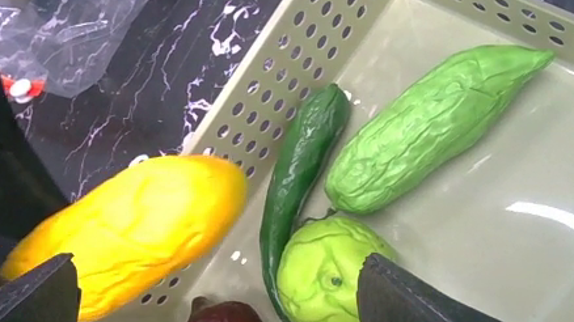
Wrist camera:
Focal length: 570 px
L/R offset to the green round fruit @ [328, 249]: Right 5.5 cm.
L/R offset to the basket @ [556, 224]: Right 17.2 cm.
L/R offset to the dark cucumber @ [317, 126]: Right 5.9 cm.
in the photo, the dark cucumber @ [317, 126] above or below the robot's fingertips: Above.
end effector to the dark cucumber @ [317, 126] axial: 16.2 cm.
